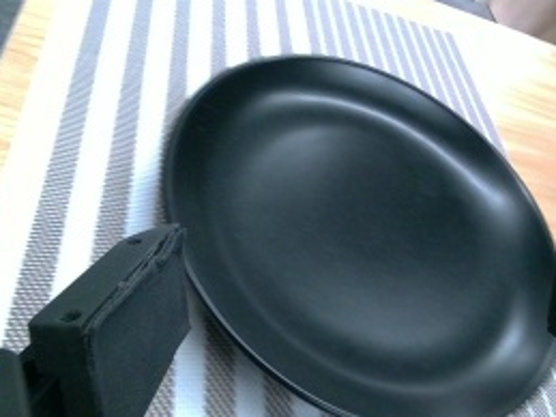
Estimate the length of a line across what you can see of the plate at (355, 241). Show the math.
Real size ≈ 19.9 cm
Opposite edges: (207, 84), (522, 401)
Size in pixels = √((522 − 207)² + (401 − 84)²) = 447 px
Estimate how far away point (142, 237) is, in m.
0.09
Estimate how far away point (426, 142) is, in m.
0.29
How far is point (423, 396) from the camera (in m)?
0.19
